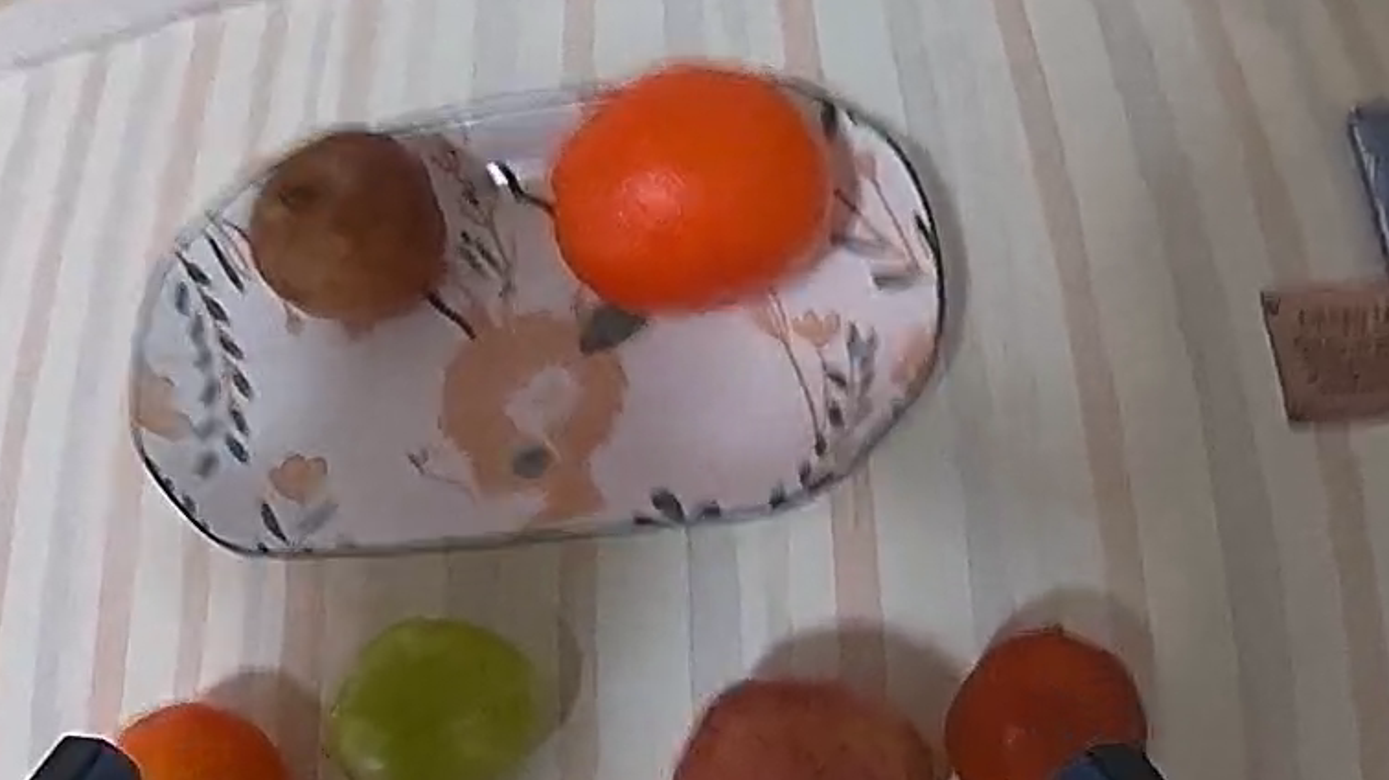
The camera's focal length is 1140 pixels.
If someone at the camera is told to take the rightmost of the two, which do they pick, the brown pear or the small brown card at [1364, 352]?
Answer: The small brown card
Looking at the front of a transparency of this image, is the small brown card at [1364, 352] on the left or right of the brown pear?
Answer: Right
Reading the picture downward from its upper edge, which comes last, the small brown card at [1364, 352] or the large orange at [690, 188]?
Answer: The small brown card
